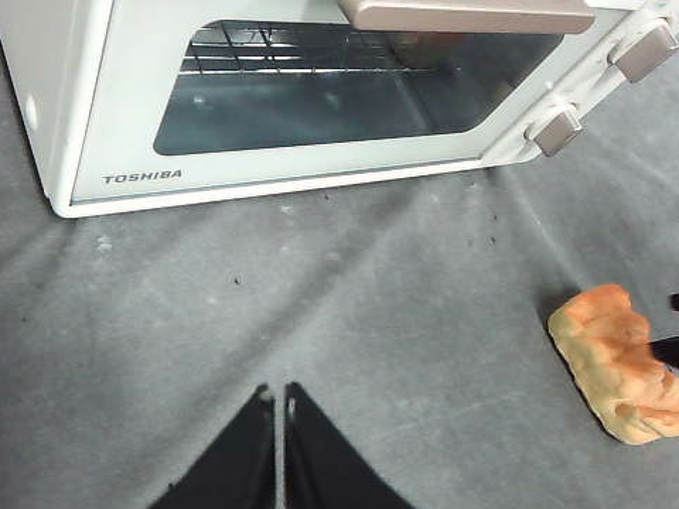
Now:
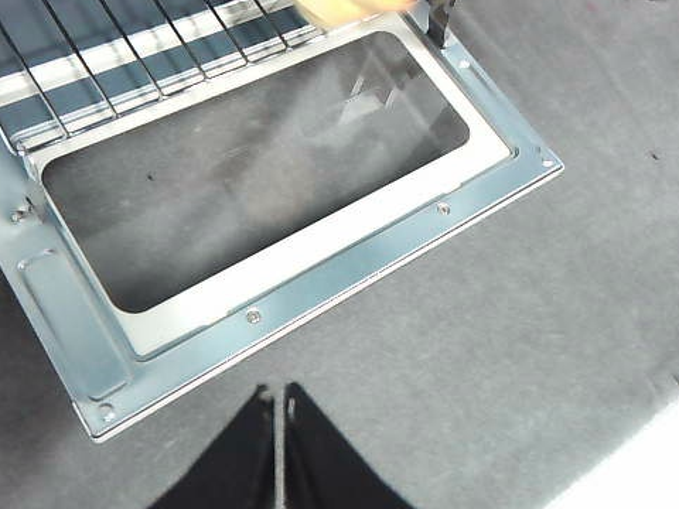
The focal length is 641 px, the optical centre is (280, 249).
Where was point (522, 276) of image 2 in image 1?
[554, 457]
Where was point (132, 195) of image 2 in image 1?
[218, 295]
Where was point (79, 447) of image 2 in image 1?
out of view
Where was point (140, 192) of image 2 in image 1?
[226, 294]
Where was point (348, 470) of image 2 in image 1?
on the gripper
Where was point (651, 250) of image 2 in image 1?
[665, 459]
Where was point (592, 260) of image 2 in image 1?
[614, 456]
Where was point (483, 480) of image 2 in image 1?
out of view
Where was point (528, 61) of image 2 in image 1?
[570, 260]
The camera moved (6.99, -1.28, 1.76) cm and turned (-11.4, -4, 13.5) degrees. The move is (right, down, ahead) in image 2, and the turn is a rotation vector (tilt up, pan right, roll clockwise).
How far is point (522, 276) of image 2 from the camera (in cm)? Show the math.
Match in image 1: (554, 457)
Lens distortion: small
With the camera's turn undone = (554, 457) rotated by (11.4, 4, -13.5) degrees = (625, 255)
Disparity in x = 625 − 522 = 103 px
Pixels from centre = 625 − 280 = 345 px
Depth = (focal length × move right − pixels from centre × move ahead) / disparity = (641 × 6.99 − 345 × 1.76) / 103 = (4480.59 − 607.2) / 103 = 3873.39 / 103 = 37.6 cm
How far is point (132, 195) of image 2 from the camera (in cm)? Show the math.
Match in image 1: (218, 295)
Lens distortion: small
With the camera's turn undone = (218, 295) rotated by (11.4, 4, -13.5) degrees = (260, 176)
Disparity in x = 260 − 132 = 128 px
Pixels from centre = 260 − 280 = -20 px
Depth = (focal length × move right − pixels from centre × move ahead) / disparity = (641 × 6.99 − (-20) × 1.76) / 128 = (4480.59 − (-35.2)) / 128 = 4515.79 / 128 = 35.3 cm
